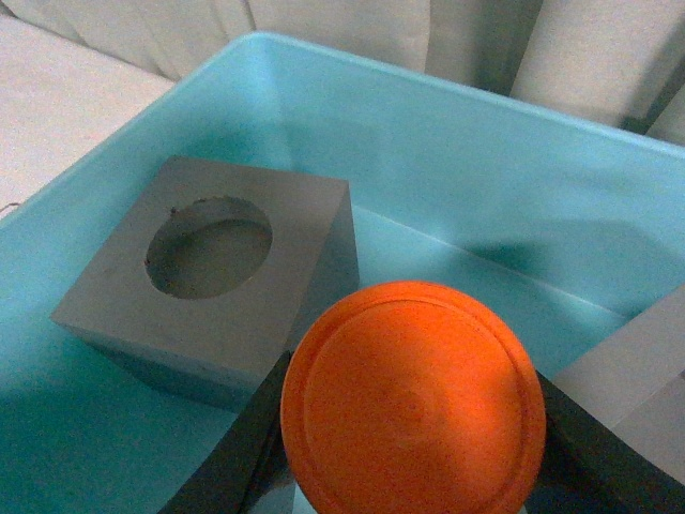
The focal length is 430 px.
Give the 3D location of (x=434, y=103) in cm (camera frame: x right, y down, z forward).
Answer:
(4.3, -7.6, 20.3)

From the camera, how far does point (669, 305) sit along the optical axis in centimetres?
14.6

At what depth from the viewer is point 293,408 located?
0.073m

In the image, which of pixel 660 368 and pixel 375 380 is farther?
pixel 660 368

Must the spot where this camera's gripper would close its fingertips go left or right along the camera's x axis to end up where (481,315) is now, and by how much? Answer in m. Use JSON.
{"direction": "right", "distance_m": 0.017}

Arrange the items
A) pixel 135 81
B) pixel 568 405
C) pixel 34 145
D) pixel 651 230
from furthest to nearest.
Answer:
1. pixel 135 81
2. pixel 34 145
3. pixel 651 230
4. pixel 568 405

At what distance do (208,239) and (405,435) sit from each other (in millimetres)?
140

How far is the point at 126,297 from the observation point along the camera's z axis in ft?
0.530

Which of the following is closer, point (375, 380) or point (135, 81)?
point (375, 380)

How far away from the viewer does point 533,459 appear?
69 millimetres

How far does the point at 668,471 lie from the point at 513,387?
0.165 metres

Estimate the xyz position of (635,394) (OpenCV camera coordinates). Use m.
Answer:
(0.090, 0.041, 0.131)

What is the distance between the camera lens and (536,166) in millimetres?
195

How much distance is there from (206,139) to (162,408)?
5.60 inches

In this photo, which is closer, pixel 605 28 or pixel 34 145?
pixel 605 28

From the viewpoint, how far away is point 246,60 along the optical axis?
0.233 m

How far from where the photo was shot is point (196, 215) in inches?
7.49

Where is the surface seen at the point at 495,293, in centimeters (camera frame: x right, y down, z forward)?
(8.7, 1.8, 24.4)

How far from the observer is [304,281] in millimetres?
161

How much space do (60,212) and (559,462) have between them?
0.195m

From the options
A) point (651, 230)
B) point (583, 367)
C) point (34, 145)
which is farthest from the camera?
point (34, 145)

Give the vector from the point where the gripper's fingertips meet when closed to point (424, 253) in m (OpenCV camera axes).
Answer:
(0.042, -0.028, 0.164)

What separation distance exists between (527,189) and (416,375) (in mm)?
160

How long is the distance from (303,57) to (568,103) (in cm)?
13.4

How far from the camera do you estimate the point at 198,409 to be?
214mm

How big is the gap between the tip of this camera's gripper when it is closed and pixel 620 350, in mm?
91

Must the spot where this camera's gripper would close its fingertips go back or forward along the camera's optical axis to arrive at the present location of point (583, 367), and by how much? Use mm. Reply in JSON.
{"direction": "forward", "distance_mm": 34}
